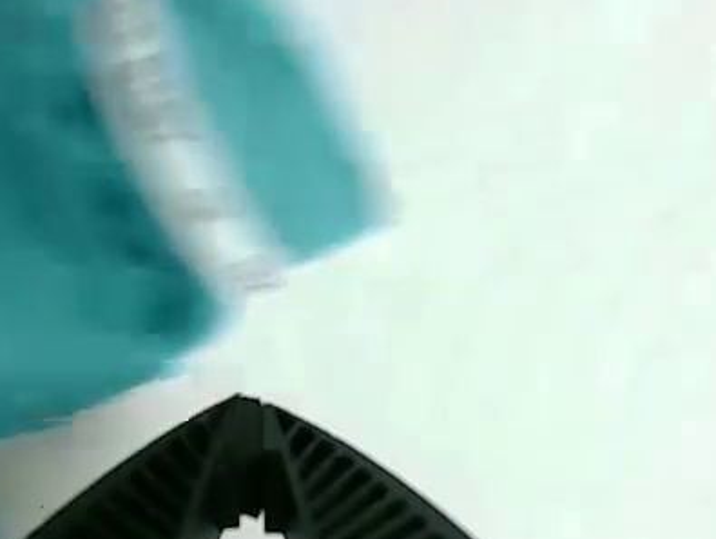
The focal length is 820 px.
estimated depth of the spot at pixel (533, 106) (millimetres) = 169
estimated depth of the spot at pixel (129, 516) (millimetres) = 99
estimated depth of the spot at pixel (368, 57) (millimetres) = 159
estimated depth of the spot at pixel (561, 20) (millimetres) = 164
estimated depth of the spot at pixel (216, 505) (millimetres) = 112
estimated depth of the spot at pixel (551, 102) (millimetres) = 169
